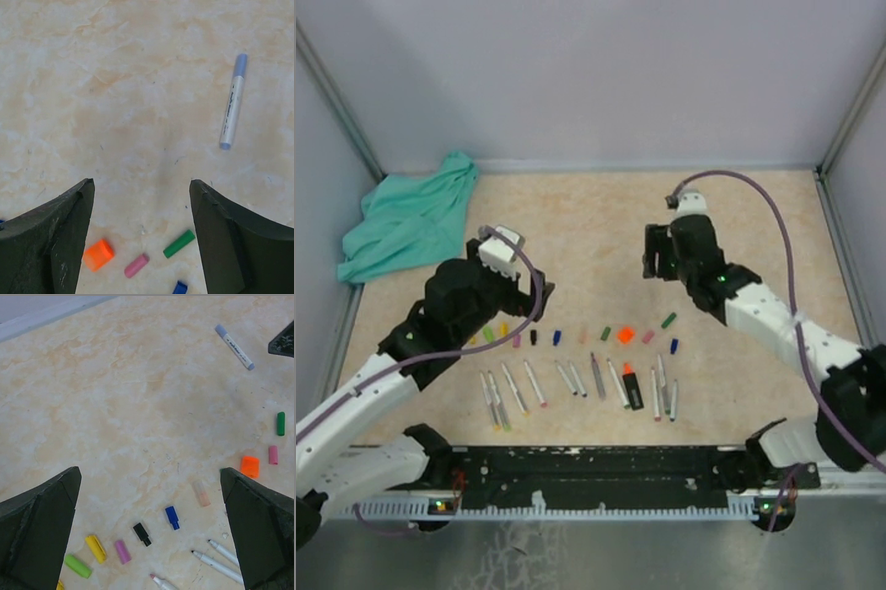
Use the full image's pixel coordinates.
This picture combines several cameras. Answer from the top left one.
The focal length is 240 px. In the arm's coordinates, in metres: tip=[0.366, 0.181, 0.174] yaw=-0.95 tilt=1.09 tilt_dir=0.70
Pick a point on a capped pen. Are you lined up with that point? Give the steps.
Capped pen: at (231, 101)
Where the gripper would land if lowered vertically: (164, 190)
Gap right in the image ≈ 0.087 m
Gap up in the image ≈ 0.110 m
Image right, in the arm's axes = (cos(yaw), sin(yaw)) = (cos(-0.95), sin(-0.95)) = (0.582, -0.813)
Image up, in the arm's axes = (-sin(yaw), cos(yaw)) = (0.813, 0.582)
Move = gap right × image right + gap up × image up = 0.087 × (0.582, -0.813) + 0.110 × (0.813, 0.582) = (0.140, -0.007) m
New position = tip + move = (0.366, 0.181) + (0.140, -0.007) = (0.506, 0.174) m
Distance to move = √(0.140² + (-0.007)²) = 0.140 m
Lined up (within 0.02 m)? 0.140 ≥ 0.02, so no
